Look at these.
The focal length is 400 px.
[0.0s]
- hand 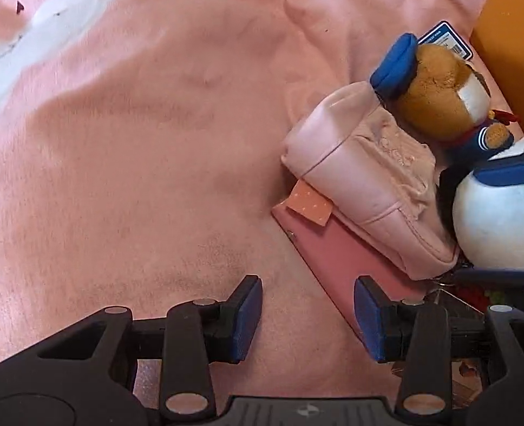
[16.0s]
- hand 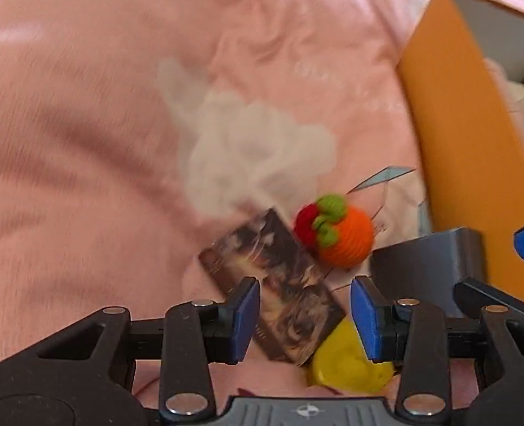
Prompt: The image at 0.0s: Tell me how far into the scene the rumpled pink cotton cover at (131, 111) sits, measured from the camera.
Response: 0.165 m

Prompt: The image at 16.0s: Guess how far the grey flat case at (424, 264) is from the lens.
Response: 0.233 m

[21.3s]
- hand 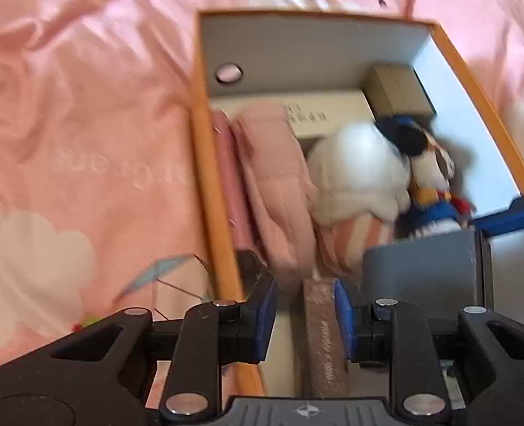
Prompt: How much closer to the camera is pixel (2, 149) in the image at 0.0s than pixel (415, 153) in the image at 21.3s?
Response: 0.127 m

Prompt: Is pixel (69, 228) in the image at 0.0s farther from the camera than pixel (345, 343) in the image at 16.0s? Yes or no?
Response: No

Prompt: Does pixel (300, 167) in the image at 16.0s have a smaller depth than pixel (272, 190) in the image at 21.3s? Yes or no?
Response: No

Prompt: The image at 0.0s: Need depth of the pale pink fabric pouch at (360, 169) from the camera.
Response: 0.167 m

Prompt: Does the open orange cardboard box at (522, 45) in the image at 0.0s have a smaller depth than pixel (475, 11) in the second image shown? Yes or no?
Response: Yes

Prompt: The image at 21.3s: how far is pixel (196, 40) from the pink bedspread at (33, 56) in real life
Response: 0.164 m

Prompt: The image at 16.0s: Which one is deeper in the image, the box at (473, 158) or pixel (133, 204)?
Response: The box at (473, 158)

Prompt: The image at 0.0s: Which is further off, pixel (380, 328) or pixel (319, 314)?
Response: Pixel (319, 314)

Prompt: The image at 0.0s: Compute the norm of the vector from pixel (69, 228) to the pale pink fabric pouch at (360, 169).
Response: 0.118 m

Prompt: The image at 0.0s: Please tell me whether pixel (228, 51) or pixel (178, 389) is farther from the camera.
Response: Pixel (228, 51)

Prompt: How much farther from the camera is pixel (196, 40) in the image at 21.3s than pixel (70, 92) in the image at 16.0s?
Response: 0.081 m

